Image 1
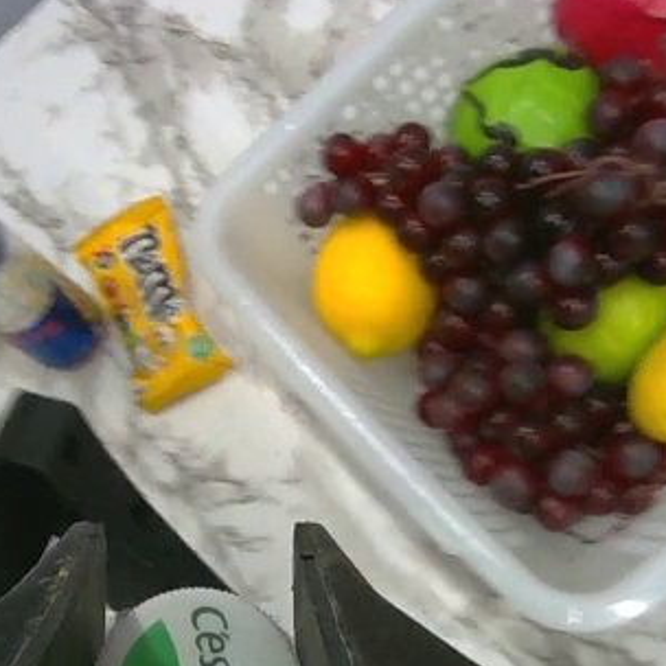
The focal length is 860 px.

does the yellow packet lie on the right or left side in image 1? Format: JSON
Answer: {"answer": "left"}
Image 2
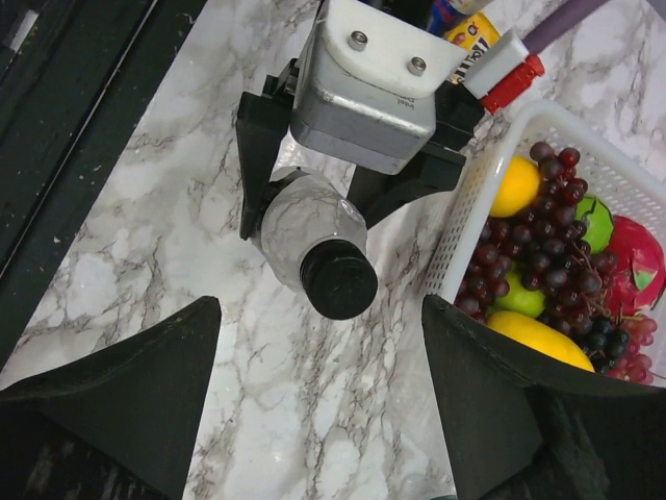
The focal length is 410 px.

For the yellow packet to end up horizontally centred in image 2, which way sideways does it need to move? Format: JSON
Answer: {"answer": "left"}
